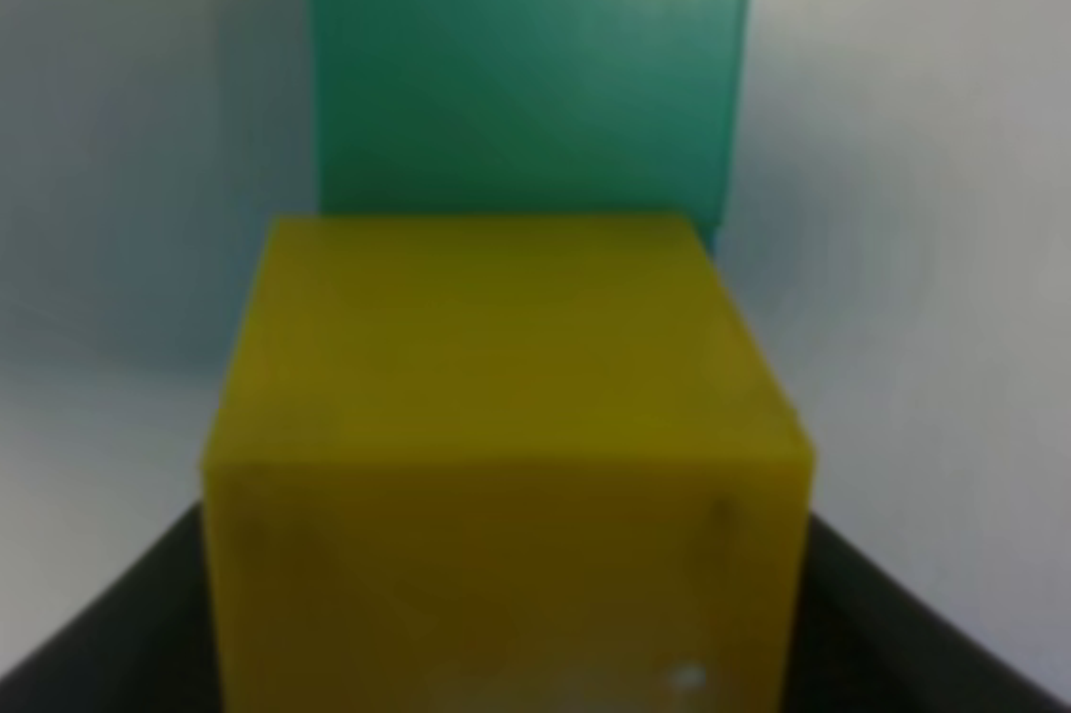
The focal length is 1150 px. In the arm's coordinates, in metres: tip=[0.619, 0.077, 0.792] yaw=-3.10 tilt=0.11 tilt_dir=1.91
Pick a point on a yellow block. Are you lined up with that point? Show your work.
Yellow block: pixel (510, 457)
Where the gripper would land: (481, 297)
Offset right in the image ≈ -0.001 m
Offset up in the image ≈ 0.029 m (measured in the arm's xy plane; from this camera angle, the point appears below the landing spot)
Image right, in the arm's axes = (cos(yaw), sin(yaw)) = (cos(-3.10), sin(-3.10)) = (-0.999, -0.042)
Image up, in the arm's axes = (-sin(yaw), cos(yaw)) = (0.042, -0.999)
Move = offset right * image right + offset up * image up = -0.001 * (-0.999, -0.042) + 0.029 * (0.042, -0.999) = (0.002, -0.029) m
Target = tip + move = (0.619, 0.077) + (0.002, -0.029) = (0.621, 0.048) m
Length of the move = sqrt(0.002^2 + (-0.029)^2) = 0.029 m
Lined up (within 0.02 m)? 0.029 >= 0.02, so no
